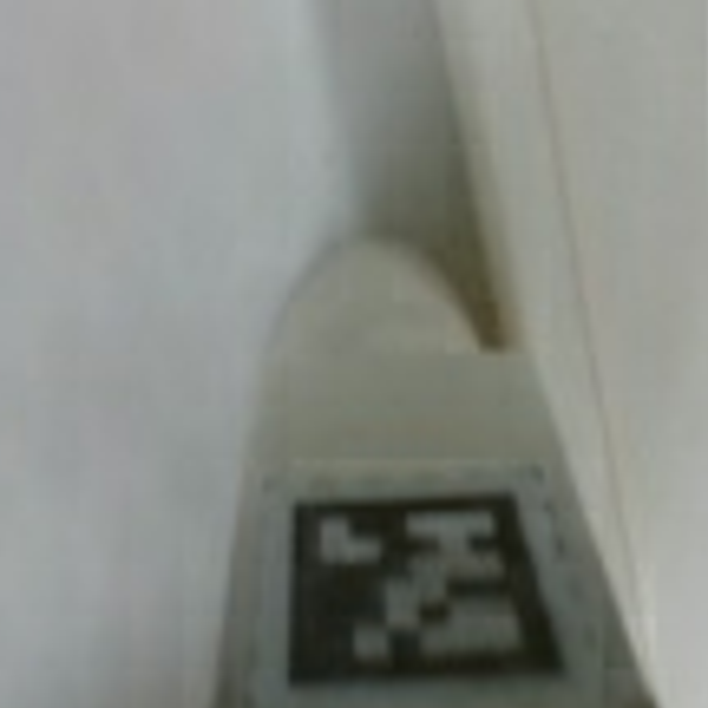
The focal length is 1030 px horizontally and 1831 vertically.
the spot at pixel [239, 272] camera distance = 5.4 inches
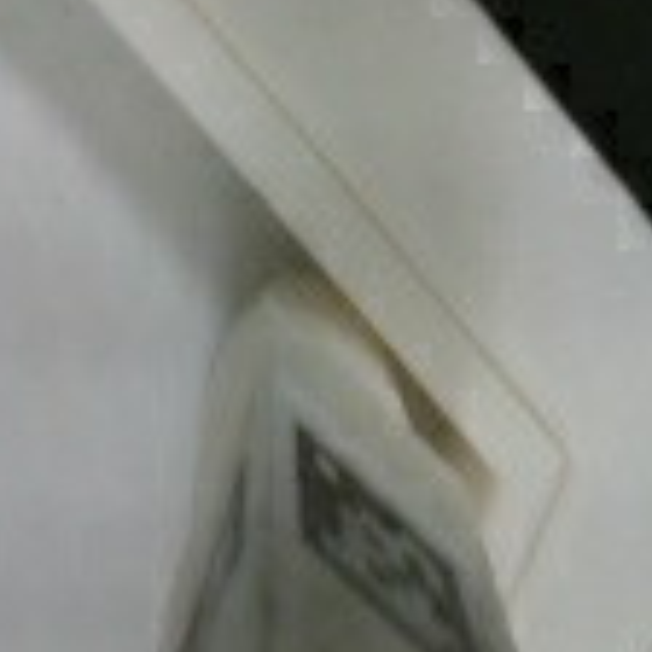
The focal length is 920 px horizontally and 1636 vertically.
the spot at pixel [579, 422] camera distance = 5.0 inches
